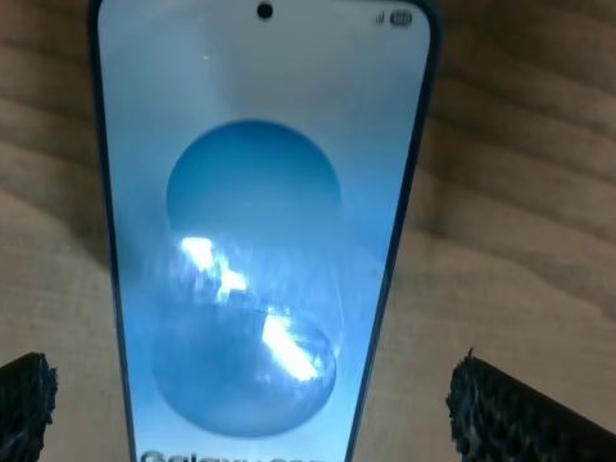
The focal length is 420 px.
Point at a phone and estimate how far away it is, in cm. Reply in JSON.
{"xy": [262, 95], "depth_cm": 9.5}
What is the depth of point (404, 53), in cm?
9.2
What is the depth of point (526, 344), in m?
0.133
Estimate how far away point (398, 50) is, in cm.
9.1
